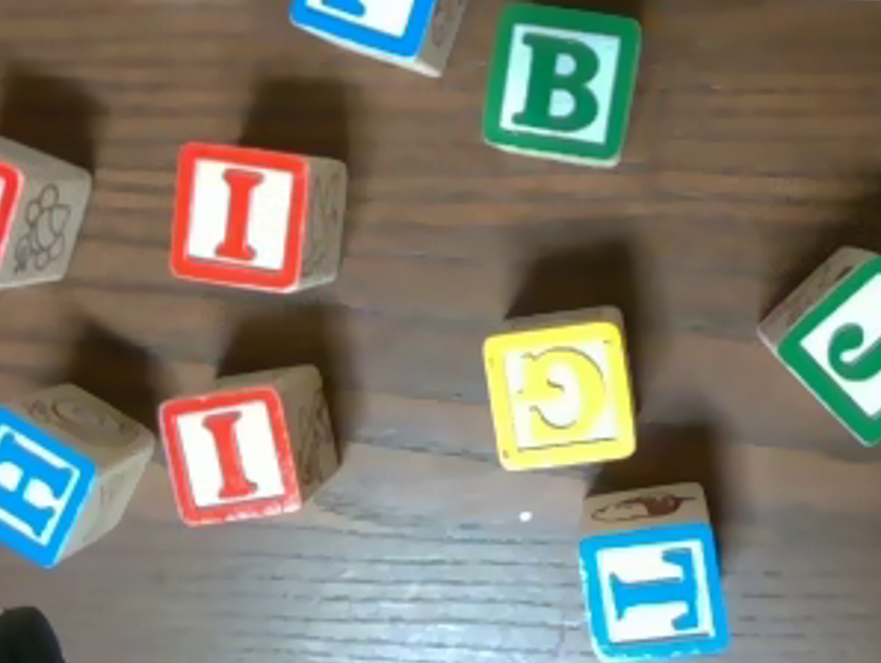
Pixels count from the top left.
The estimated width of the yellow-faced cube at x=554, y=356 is 1 inch.
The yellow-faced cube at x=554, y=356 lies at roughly 8 inches from the camera.
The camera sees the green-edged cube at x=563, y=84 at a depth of 8 inches.
